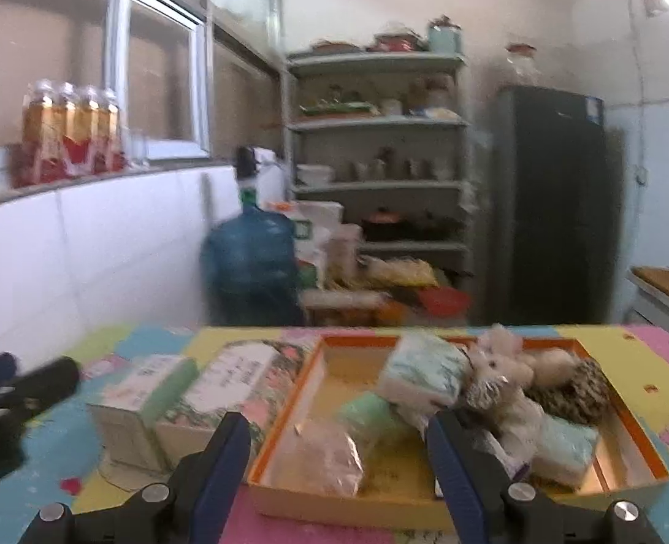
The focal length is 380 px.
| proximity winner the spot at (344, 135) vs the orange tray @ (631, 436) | orange tray @ (631, 436) |
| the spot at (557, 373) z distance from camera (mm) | 272 |
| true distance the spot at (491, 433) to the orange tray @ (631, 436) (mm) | 138 |
